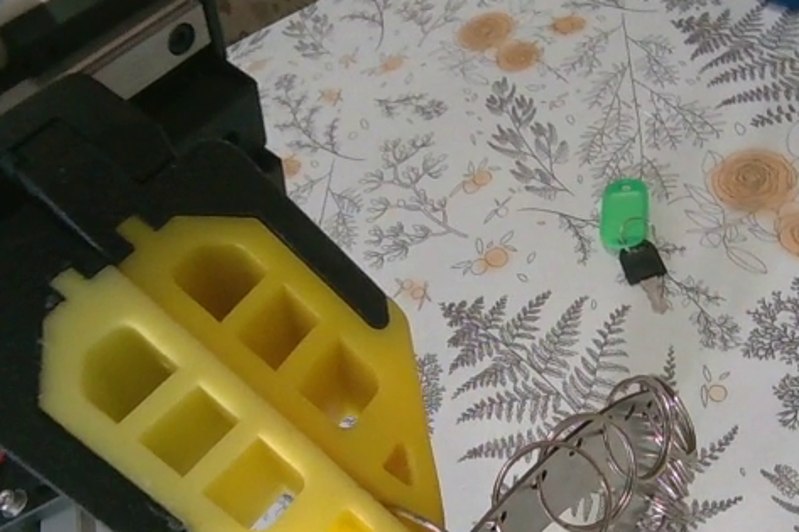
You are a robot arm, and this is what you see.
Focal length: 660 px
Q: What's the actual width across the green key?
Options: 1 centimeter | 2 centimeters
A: 2 centimeters
